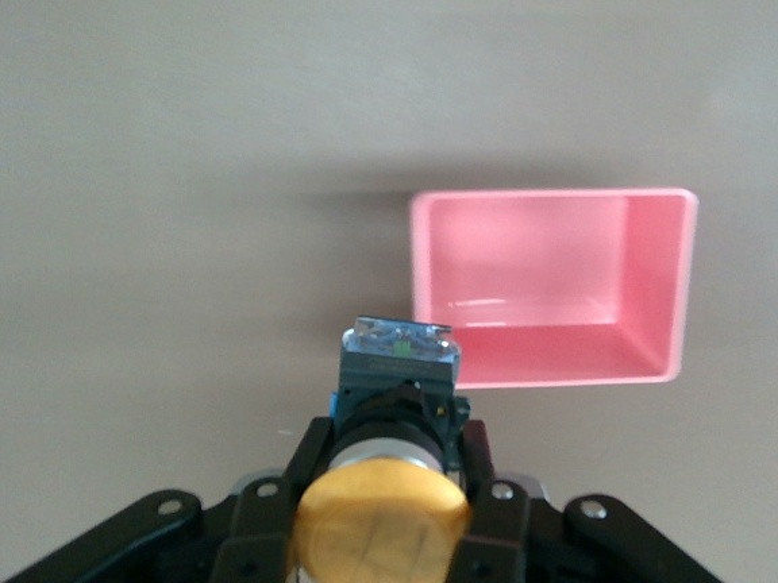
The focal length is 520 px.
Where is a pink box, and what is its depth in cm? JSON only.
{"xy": [557, 285], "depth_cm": 35.5}
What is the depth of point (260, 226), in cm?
33.7
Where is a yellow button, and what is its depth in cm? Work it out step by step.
Location: (376, 521)
Endpoints: (296, 520), (466, 520)
Size in the image = 466 - 296 = 170 px
Real size: about 3.6 cm
Distance from the camera = focal length * real size / size in the image = 520 * 3.6 / 170 = 11.0 cm
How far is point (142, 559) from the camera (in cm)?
9.6
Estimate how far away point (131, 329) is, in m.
0.349
